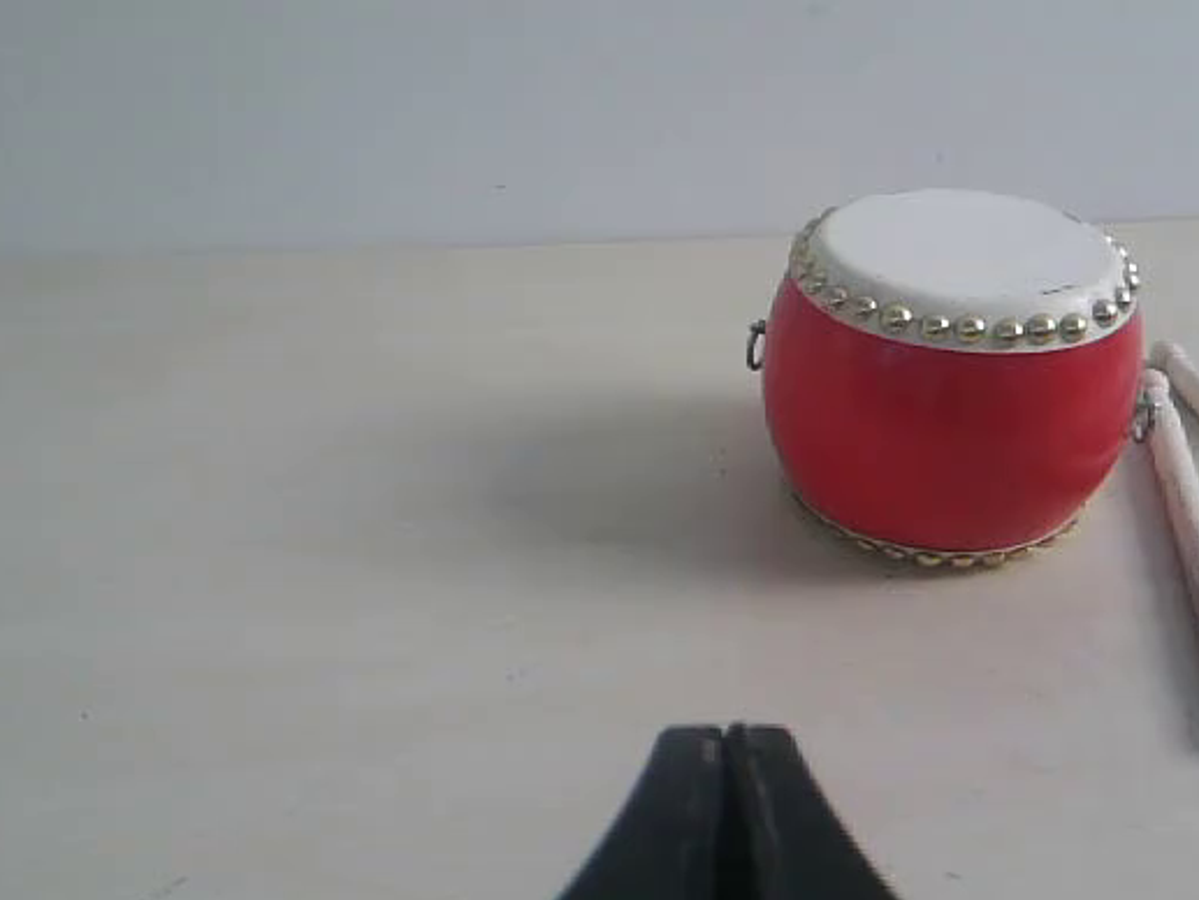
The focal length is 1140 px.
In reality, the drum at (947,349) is 0.132 m wide.
